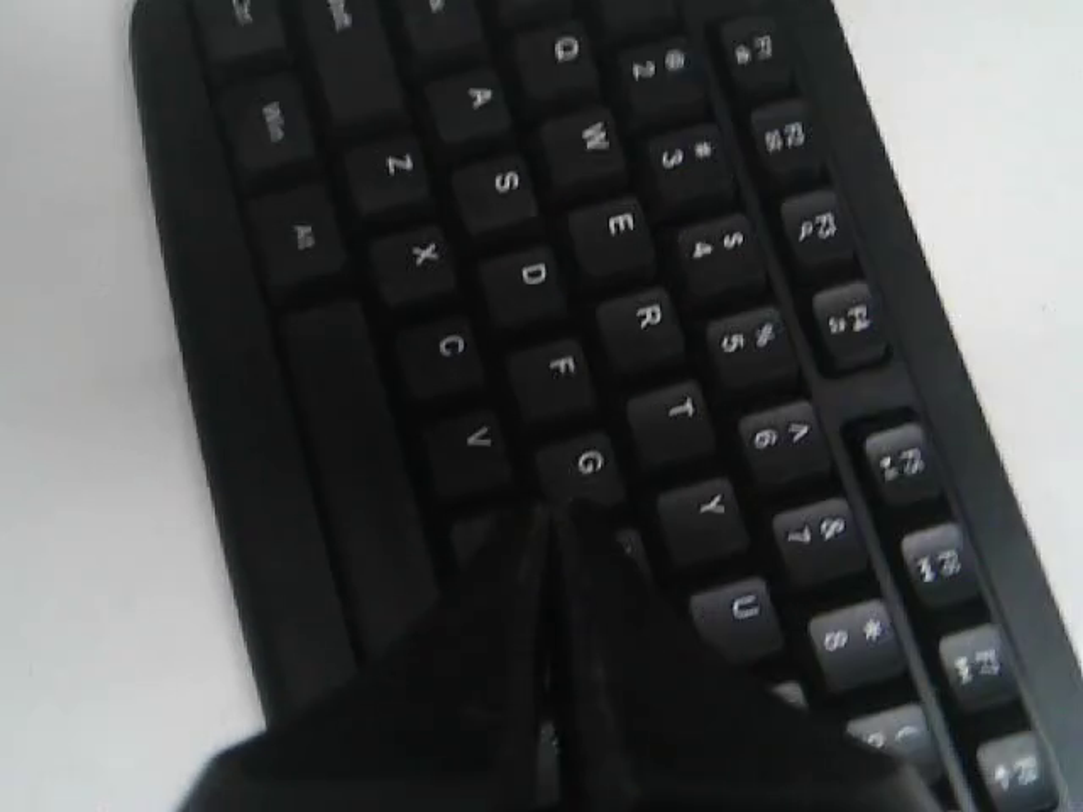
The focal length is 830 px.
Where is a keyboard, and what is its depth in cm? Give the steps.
Location: (339, 423)
Opposite edges: (195, 406), (977, 406)
Size in the image = 977 - 195 = 782 px
Real size: about 14.9 cm
Depth = focal length * real size / size in the image = 830 * 14.9 / 782 = 15.8 cm
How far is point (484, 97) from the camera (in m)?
0.164
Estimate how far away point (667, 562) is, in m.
0.152
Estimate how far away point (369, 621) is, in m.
0.152
